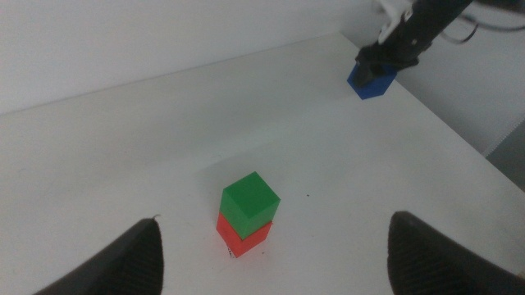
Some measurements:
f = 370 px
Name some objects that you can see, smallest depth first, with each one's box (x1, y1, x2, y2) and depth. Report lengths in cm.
1. green cube: [220, 172, 281, 239], 42.5 cm
2. red cube: [217, 212, 272, 257], 47.1 cm

